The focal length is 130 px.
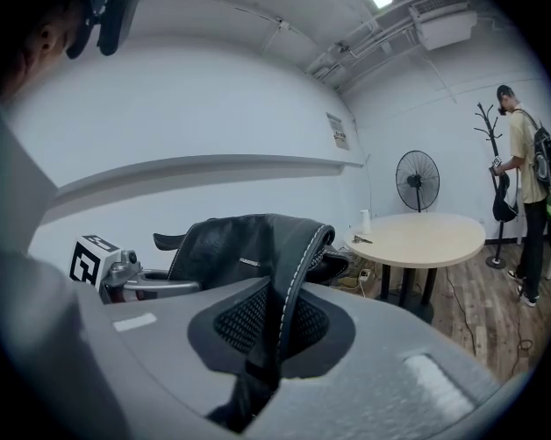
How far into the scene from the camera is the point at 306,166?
136.3cm

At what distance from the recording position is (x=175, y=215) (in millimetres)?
735

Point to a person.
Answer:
(521, 168)

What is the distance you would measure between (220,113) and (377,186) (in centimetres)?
227.0

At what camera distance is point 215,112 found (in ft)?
2.388

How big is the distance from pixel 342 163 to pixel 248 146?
1.329 metres

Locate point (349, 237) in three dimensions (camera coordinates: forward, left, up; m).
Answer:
(0.854, -0.519, -0.129)

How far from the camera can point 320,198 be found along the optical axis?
4.788ft

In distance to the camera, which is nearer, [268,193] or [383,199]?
[268,193]

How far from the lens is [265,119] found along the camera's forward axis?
0.934m

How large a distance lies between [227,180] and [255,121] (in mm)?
524

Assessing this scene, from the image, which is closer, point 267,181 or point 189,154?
point 189,154

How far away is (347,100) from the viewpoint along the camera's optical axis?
169.8cm

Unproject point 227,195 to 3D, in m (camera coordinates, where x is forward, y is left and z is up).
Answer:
(0.932, 0.352, 0.183)

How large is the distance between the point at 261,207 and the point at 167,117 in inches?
36.98

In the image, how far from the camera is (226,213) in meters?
0.926

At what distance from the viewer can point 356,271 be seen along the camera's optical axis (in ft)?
4.195

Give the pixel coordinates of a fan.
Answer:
(418, 180)

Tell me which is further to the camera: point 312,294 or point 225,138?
point 225,138
